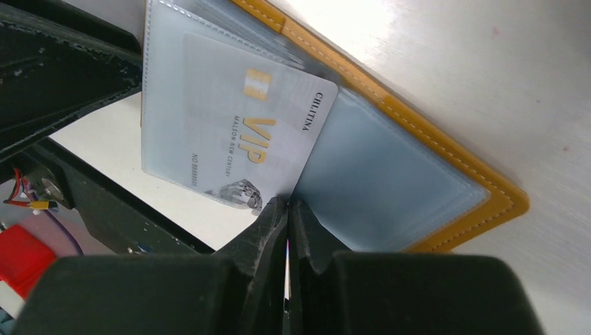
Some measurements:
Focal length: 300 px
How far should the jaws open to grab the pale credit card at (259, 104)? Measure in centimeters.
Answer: 5.5 centimeters
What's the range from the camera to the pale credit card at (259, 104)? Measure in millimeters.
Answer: 113 millimeters
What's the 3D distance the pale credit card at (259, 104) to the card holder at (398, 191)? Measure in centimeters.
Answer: 6.2 centimeters
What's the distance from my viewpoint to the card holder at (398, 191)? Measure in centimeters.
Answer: 11.5 centimeters
